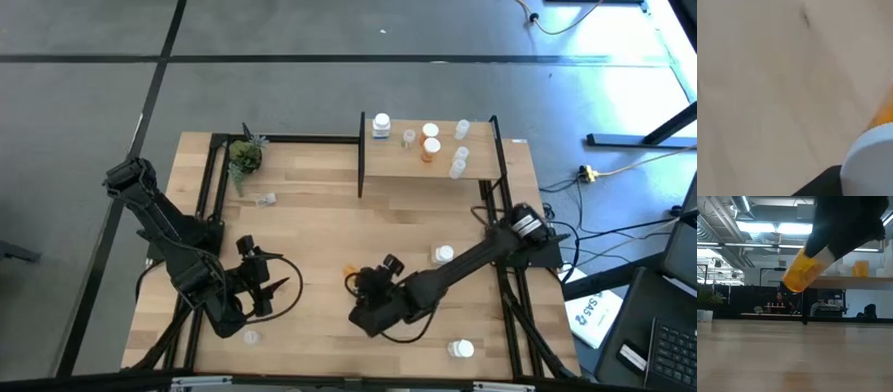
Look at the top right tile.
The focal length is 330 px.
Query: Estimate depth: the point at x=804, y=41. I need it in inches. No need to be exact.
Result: Its depth is about 10 in.
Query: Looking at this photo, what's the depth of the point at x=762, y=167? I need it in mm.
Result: I'd estimate 222 mm.
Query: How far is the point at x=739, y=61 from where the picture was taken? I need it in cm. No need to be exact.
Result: About 26 cm from the camera.
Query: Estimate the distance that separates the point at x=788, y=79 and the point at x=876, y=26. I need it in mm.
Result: ~74 mm
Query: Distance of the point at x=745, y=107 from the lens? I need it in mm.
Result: About 241 mm.
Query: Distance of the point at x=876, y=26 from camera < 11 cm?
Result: No
